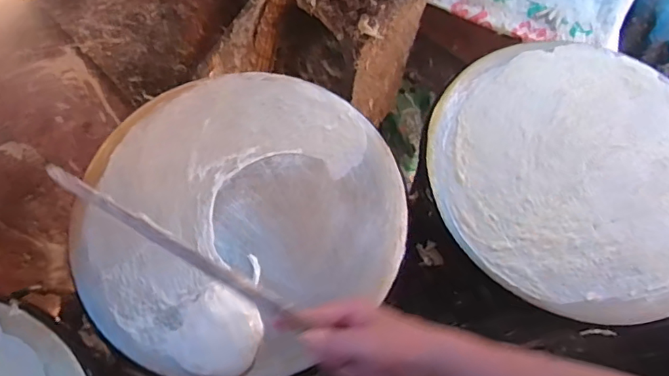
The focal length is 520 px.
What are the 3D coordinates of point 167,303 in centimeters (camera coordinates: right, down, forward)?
(-17.7, 12.2, 55.5)

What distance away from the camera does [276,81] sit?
680mm

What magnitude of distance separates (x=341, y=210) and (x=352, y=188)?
0.03 metres

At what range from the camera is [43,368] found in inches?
20.75

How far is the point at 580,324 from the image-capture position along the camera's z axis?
1.843 ft

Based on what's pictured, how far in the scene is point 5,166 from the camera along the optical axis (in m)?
0.81

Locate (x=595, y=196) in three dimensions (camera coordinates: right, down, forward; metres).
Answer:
(0.305, 0.010, 0.597)

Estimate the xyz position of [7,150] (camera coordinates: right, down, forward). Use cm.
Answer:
(-50.1, -5.8, 80.1)

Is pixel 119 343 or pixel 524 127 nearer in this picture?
pixel 119 343

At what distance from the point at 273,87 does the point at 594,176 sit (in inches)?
16.12

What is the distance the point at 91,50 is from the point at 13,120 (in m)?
0.16

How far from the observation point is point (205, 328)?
1.722 ft

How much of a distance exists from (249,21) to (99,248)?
1.545ft

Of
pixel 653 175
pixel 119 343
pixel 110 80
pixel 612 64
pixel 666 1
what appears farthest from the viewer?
pixel 666 1

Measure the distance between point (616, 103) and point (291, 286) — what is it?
465 millimetres

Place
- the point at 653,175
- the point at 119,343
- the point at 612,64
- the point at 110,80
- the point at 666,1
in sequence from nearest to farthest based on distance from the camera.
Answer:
the point at 119,343
the point at 653,175
the point at 612,64
the point at 110,80
the point at 666,1

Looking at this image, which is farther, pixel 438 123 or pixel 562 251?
pixel 438 123

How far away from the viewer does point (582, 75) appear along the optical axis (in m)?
0.67

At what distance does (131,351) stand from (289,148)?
11.07 inches

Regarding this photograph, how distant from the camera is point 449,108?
666 mm

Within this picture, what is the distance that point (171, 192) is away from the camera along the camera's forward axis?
0.59 meters

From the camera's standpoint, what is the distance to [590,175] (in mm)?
603
